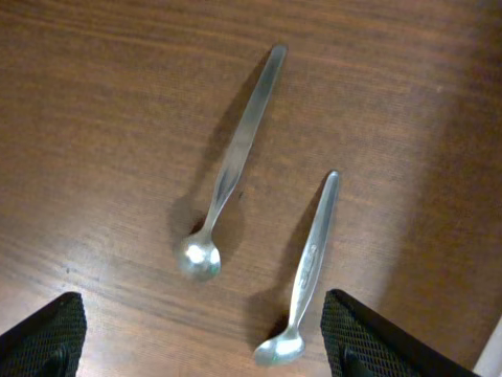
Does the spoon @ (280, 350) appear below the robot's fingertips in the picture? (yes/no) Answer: yes
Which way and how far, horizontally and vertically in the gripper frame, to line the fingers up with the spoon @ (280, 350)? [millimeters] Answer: 45 to the right / 103 down
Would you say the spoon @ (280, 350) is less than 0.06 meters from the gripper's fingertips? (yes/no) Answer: no
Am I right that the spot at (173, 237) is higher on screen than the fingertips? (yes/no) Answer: yes
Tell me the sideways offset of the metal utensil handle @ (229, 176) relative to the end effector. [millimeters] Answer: 13 to the right
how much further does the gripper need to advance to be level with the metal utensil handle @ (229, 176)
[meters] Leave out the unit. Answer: 0.098
